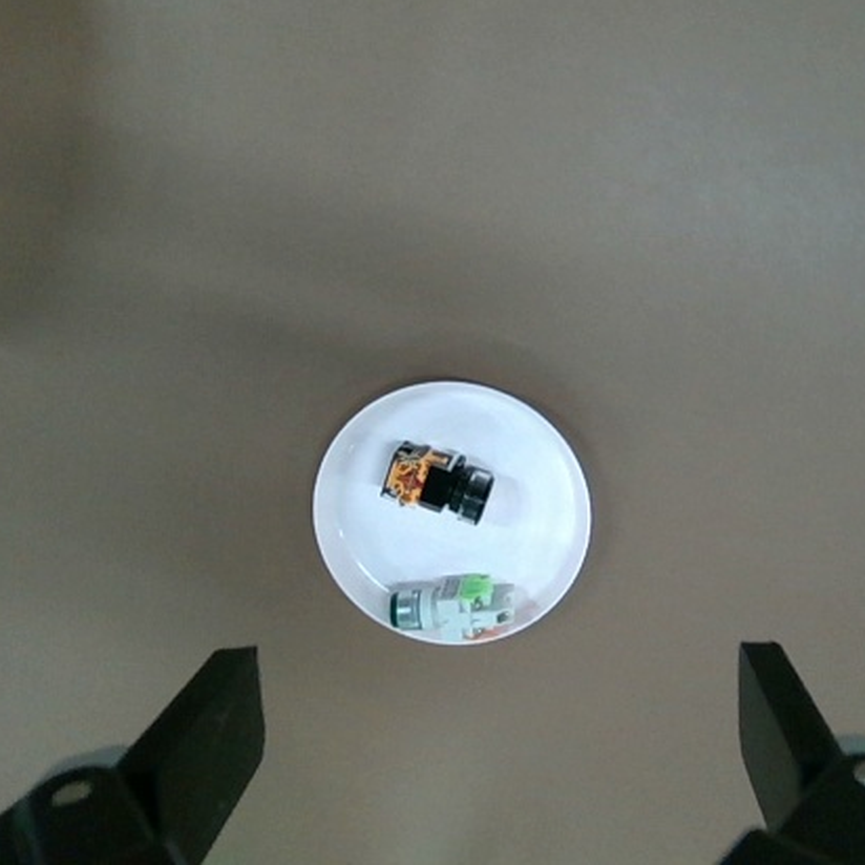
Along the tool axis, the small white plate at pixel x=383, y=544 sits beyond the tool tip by 15.0 inches.
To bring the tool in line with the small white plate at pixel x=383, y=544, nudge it left.
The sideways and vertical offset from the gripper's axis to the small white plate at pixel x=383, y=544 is 4.0 inches left and 4.3 inches down.
